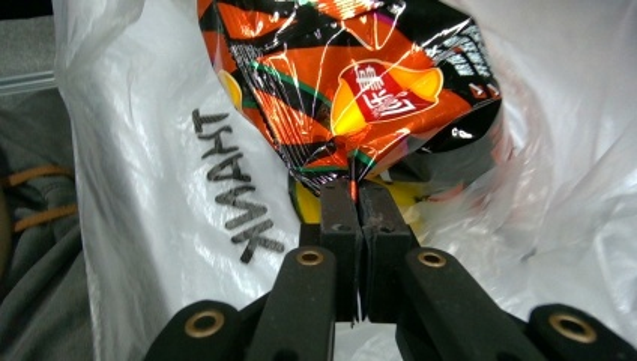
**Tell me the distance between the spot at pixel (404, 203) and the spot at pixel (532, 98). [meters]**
The distance is about 0.231 meters.

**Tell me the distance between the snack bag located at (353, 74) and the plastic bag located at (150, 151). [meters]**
The distance is about 0.174 meters.

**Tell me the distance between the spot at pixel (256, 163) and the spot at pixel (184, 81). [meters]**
The distance is about 0.107 meters.

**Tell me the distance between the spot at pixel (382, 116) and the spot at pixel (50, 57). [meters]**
The distance is about 1.421 meters.

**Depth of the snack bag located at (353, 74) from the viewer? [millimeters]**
124 millimeters or so.

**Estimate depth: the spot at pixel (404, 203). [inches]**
The depth is 6.5 inches.

